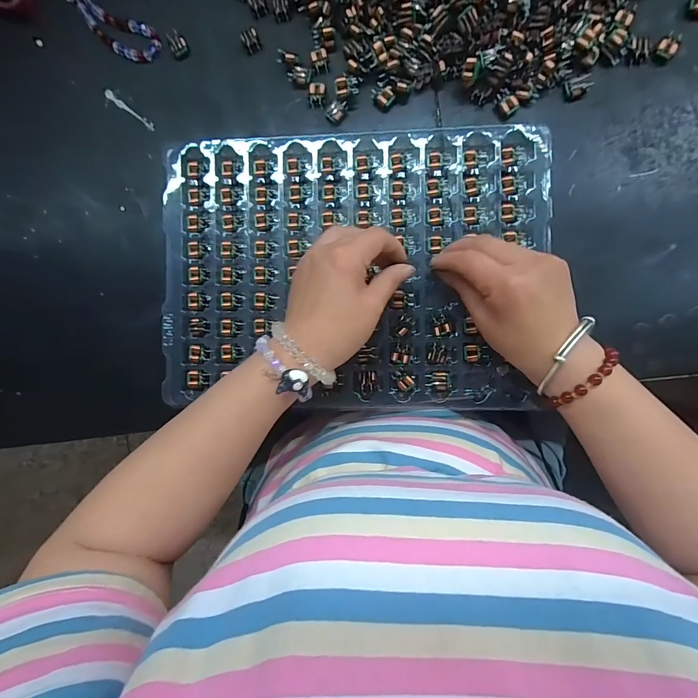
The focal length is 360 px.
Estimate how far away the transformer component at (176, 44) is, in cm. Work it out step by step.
Edge pixels: (171, 30), (185, 58)
True size ≈ 2.9 cm
Size in pixels = √((185 - 171)² + (58 - 30)²) = 31 px
Depth = focal length × true size / size in pixels = 360 × 2.9 / 31 = 33.7 cm
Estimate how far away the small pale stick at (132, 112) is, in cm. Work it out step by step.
Edge pixels: (103, 91), (154, 131)
True size ≈ 6.1 cm
Size in pixels = √((154 - 103)² + (131 - 91)²) = 65 px
Depth = focal length × true size / size in pixels = 360 × 6.1 / 65 = 33.8 cm
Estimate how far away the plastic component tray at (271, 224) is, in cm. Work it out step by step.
Edge pixels: (167, 251), (549, 251)
True size ≈ 33.3 cm
Size in pixels = 549 - 167 = 382 px
Depth = focal length × true size / size in pixels = 360 × 33.3 / 382 = 31.4 cm
